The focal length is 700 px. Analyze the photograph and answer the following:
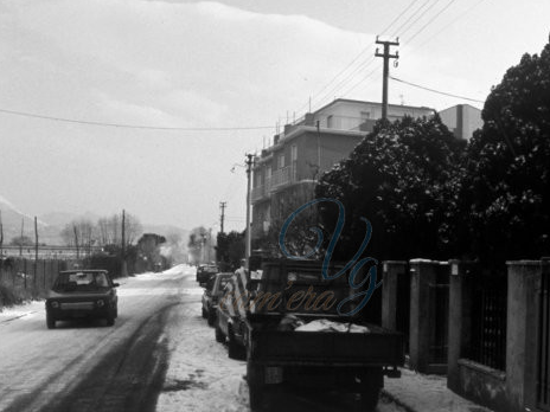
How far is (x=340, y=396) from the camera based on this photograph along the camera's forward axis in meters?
10.2

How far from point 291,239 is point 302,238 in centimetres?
178

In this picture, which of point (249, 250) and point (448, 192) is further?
point (249, 250)

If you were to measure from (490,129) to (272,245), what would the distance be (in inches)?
897

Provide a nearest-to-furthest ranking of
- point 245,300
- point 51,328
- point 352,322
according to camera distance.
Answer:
1. point 352,322
2. point 245,300
3. point 51,328

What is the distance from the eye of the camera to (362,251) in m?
16.0

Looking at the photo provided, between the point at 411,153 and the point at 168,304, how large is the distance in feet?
59.5

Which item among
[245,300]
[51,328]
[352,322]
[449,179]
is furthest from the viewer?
[51,328]

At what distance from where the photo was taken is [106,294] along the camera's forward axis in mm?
20689

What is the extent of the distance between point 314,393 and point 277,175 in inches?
2085

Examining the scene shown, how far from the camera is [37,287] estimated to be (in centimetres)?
3621

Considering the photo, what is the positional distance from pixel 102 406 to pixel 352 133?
4767cm

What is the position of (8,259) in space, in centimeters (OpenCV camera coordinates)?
(-1300, 270, 3457)

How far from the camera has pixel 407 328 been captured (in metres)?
13.4

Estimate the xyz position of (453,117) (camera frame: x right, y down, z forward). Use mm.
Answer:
(12518, -6117, 49058)

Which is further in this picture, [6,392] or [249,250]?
[249,250]

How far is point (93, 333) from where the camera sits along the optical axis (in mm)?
18603

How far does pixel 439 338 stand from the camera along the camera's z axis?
39.6 ft

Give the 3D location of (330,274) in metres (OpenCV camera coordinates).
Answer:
(0.96, 1.19, 12.00)

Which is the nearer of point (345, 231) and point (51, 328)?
point (345, 231)

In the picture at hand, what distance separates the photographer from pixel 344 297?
11546 millimetres

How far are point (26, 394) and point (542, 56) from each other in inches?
348
